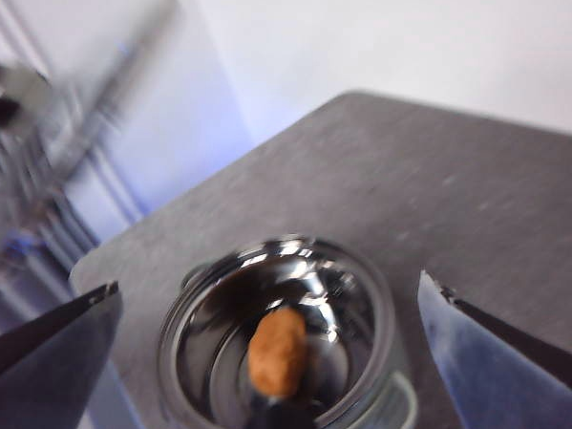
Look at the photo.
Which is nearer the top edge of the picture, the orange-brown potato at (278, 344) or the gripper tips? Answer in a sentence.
The gripper tips are closer to the top edge than the orange-brown potato at (278, 344).

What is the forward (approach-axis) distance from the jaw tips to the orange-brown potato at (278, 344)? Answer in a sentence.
Projected onto the approach axis, the distance from the fingertips to the orange-brown potato at (278, 344) comes to 24.2cm.

